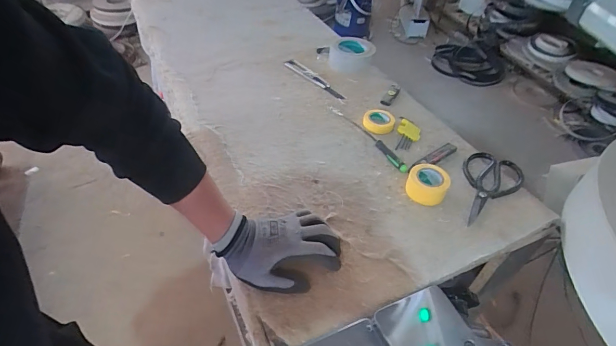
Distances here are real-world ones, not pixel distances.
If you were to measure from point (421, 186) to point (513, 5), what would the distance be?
93.07 inches

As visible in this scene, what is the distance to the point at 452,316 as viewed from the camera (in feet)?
2.458

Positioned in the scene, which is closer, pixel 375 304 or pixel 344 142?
pixel 375 304

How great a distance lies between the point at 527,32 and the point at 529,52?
0.419ft

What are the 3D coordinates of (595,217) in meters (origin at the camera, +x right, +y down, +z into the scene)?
(0.439, 0.069, 0.565)

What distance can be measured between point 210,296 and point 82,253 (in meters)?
0.614

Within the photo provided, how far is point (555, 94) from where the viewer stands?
8.007 feet

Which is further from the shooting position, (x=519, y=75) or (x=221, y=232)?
(x=519, y=75)

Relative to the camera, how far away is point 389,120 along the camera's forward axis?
0.765 m

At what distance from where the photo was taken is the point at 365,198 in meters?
0.618

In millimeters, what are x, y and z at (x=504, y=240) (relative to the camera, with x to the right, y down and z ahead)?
(300, 103, 564)

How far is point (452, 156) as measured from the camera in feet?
2.312

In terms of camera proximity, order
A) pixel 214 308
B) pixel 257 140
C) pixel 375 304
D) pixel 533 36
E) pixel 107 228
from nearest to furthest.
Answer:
pixel 375 304
pixel 257 140
pixel 214 308
pixel 107 228
pixel 533 36

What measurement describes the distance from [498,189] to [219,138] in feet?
1.691

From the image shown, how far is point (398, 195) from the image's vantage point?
2.058ft

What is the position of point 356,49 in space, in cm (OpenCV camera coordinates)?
(12.3, -31.7, 94.6)

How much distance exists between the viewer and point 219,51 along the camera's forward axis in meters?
0.947

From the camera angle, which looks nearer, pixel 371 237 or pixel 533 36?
pixel 371 237

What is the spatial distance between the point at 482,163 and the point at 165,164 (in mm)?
555

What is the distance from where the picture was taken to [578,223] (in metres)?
0.587

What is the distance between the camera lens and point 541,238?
0.597 m

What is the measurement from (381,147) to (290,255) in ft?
1.040

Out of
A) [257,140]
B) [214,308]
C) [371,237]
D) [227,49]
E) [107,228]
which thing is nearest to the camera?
[371,237]
